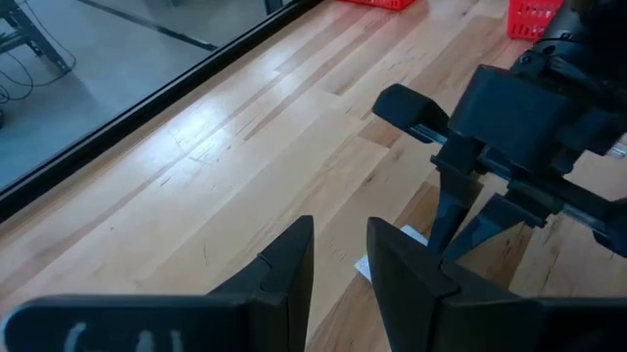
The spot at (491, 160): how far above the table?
approx. 8.9 centimeters
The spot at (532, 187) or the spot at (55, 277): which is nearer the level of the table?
the spot at (55, 277)
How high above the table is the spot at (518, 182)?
approx. 8.2 centimeters
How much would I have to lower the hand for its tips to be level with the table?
approx. 12.9 centimeters
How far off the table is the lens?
approx. 22.6 centimeters
